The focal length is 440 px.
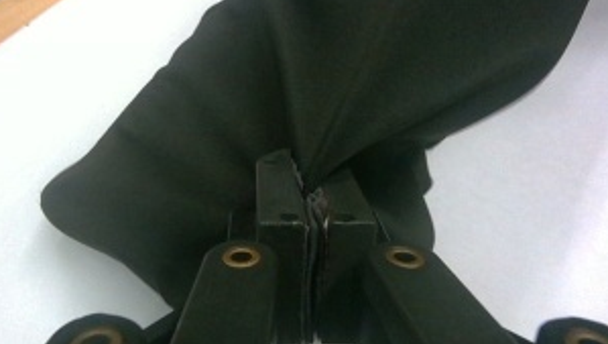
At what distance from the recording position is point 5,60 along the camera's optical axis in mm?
285

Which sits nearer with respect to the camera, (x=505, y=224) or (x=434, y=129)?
(x=434, y=129)

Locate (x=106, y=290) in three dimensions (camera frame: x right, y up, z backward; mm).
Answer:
(-88, -53, -188)

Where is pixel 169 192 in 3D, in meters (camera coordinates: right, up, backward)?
(-0.050, -0.008, -0.161)

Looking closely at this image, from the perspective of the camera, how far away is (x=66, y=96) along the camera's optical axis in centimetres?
26.1

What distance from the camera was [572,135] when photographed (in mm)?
230

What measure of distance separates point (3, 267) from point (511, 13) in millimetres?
234

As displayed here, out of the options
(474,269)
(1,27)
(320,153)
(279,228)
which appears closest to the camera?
(279,228)

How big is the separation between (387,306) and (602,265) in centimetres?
16.4

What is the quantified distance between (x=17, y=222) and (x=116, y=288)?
0.232 ft

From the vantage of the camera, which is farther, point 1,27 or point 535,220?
point 1,27

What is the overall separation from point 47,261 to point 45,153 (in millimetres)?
70

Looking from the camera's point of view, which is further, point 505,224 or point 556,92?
point 556,92

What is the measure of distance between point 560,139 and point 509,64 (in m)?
0.10

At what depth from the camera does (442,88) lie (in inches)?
5.67

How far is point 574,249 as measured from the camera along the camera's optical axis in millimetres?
196

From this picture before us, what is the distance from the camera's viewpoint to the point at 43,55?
0.939ft

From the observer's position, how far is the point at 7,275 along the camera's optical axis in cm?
19.3

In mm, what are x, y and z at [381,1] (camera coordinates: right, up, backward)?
(22, 49, -131)

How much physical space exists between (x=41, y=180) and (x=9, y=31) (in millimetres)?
200

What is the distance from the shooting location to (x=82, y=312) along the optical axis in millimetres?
182

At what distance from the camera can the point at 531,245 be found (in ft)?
0.65

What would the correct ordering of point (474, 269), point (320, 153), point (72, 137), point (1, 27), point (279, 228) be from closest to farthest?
point (279, 228), point (320, 153), point (474, 269), point (72, 137), point (1, 27)
